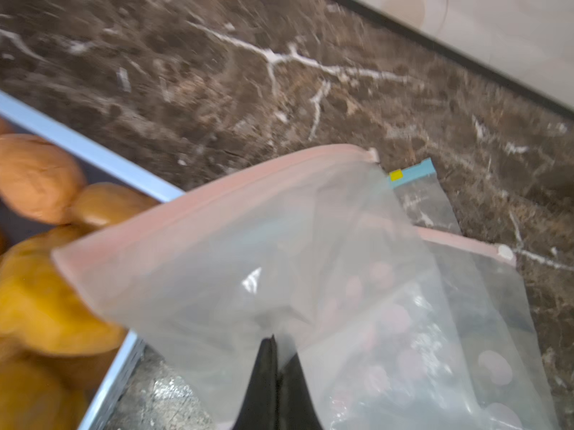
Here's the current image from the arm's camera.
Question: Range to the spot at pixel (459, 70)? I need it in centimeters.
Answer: ~29.9 centimetres

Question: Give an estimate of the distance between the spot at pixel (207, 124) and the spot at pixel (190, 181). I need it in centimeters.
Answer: ~6.0 centimetres

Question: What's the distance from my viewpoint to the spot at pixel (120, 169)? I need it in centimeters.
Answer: ~15.9 centimetres

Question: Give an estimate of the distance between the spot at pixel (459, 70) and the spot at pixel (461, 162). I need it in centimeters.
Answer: ~10.7 centimetres

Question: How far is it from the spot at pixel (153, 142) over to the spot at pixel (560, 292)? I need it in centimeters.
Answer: ~47.0 centimetres

